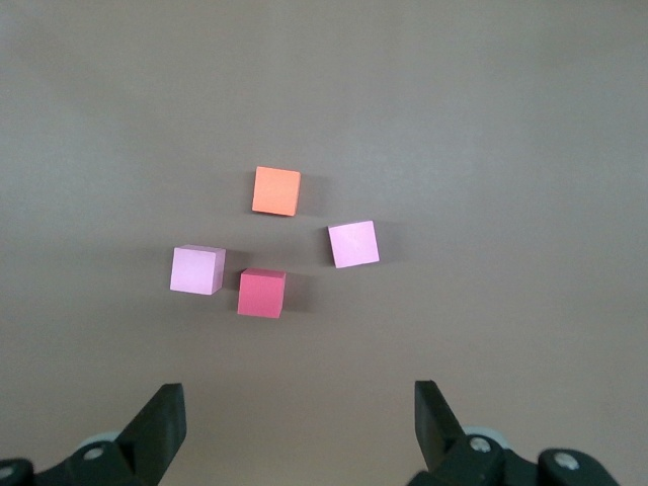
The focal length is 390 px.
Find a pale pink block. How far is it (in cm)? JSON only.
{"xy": [354, 245], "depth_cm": 55.2}
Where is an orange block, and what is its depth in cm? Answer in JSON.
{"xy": [275, 184], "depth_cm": 54.4}
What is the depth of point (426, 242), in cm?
61.4
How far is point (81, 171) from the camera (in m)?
0.604
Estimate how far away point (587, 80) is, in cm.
58.7
